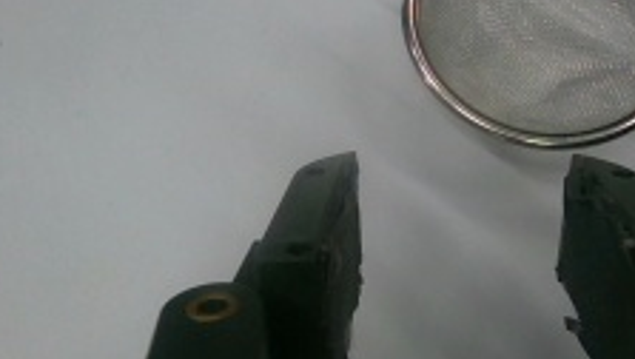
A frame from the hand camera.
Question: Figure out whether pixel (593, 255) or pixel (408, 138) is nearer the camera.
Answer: Pixel (593, 255).

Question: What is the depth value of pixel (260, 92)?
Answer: Approx. 182 millimetres.

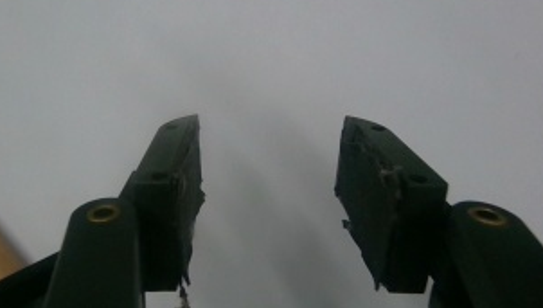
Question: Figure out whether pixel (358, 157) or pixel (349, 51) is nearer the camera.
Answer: Pixel (358, 157).

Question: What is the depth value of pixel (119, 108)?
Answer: Approx. 188 millimetres.

